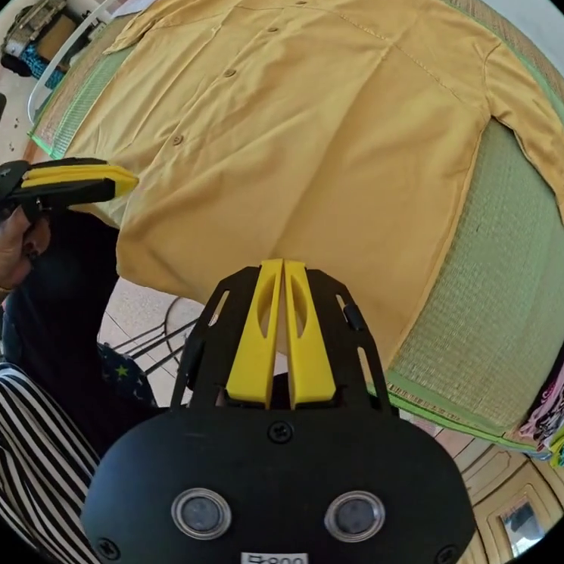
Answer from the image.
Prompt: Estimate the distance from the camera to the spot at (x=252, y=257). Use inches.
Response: 7.1

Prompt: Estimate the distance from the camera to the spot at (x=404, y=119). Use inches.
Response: 5.7

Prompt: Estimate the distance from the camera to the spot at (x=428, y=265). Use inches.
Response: 6.2

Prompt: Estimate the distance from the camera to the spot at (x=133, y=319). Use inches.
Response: 39.0

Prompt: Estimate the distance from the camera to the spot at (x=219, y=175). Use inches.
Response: 7.1

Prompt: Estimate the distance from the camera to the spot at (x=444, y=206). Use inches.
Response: 5.9

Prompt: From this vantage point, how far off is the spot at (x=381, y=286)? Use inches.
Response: 6.7

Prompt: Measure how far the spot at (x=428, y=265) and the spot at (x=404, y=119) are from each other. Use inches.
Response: 5.6

